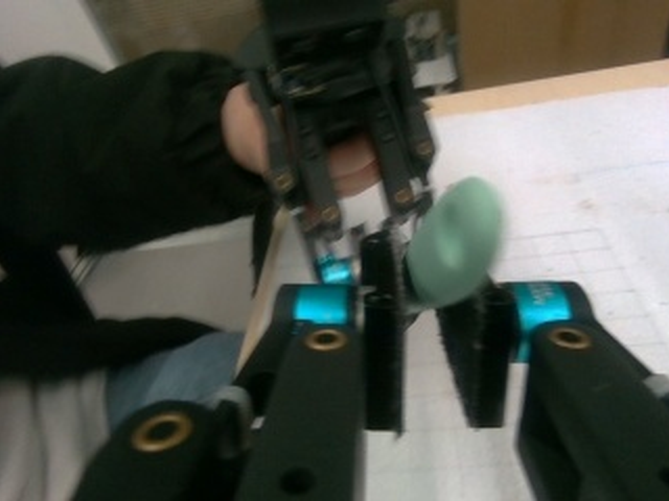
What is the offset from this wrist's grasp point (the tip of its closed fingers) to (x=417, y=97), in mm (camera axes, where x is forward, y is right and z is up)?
(81, 17, 72)

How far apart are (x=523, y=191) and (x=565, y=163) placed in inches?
2.03

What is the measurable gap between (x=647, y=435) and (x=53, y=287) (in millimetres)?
505

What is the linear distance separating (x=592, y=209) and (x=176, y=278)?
1371mm

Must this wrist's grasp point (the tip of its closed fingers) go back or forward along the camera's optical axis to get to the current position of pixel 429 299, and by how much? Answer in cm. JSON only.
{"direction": "back", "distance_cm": 2.4}

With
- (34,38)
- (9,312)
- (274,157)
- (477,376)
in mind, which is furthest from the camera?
(34,38)

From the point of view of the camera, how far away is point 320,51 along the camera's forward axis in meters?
0.186

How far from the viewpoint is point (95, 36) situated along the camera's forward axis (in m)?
2.286

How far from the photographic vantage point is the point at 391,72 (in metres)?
0.195

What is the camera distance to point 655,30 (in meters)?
1.533

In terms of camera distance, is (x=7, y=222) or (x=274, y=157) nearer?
(x=274, y=157)

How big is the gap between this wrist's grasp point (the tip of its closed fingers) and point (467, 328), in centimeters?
3.3

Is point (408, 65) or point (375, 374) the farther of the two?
point (408, 65)

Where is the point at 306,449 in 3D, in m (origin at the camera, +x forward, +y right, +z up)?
(0.048, -0.003, -0.021)

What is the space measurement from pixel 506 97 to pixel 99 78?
0.410m

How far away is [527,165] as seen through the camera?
381 mm

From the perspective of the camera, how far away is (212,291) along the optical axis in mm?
1409

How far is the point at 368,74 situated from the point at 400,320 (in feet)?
0.470

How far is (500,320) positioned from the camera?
7.6 cm

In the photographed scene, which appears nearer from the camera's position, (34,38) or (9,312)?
(9,312)

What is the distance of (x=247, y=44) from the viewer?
0.206 meters

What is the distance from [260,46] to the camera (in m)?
0.202

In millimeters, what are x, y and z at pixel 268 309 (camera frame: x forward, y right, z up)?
(327, -46, -42)

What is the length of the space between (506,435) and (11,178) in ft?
1.169

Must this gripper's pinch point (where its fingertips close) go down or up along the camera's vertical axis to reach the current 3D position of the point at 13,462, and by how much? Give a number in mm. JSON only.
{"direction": "down", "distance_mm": 129}

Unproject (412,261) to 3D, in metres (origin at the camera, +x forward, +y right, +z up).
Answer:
(0.092, 0.016, -0.002)

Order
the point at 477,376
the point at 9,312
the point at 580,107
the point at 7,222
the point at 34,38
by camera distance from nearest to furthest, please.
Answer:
the point at 477,376, the point at 7,222, the point at 9,312, the point at 580,107, the point at 34,38
